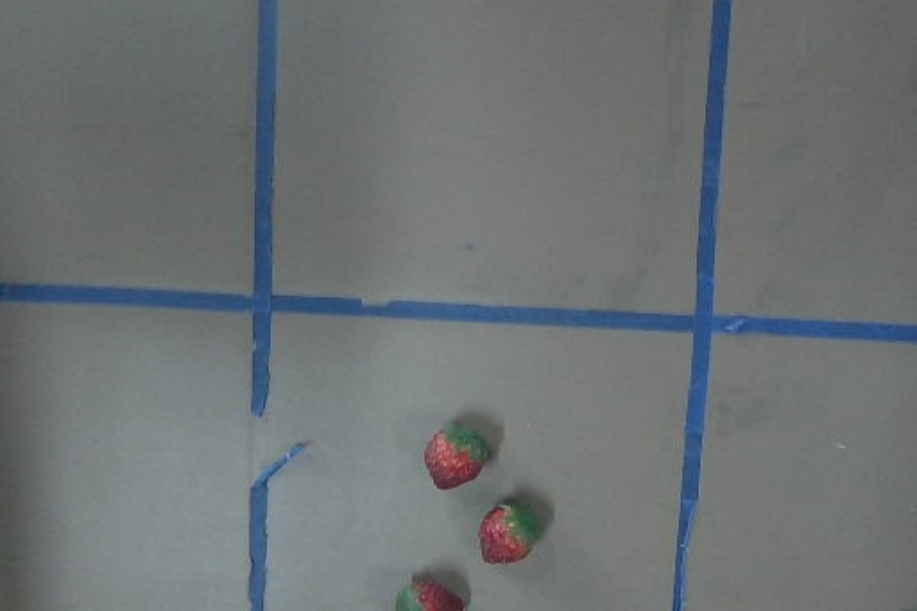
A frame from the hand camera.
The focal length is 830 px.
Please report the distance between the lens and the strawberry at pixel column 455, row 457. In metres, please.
It's about 0.438 metres away.
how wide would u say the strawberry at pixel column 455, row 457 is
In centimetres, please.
Maybe 3.4 centimetres.
